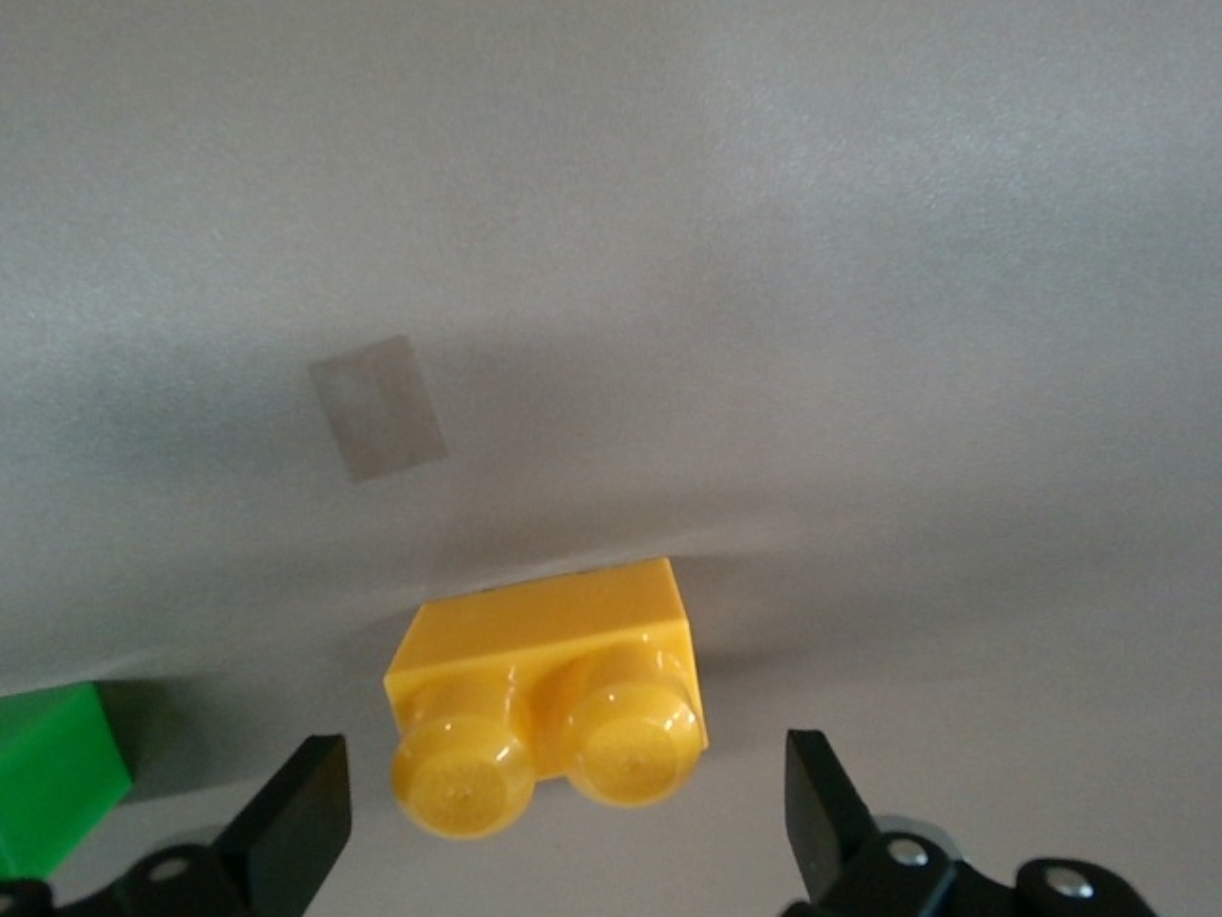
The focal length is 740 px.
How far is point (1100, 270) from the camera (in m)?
0.176
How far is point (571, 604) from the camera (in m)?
0.174
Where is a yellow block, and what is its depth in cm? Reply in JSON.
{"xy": [548, 702], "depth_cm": 15.9}
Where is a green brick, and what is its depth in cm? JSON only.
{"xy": [56, 774], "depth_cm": 17.2}
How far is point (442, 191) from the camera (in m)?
0.164
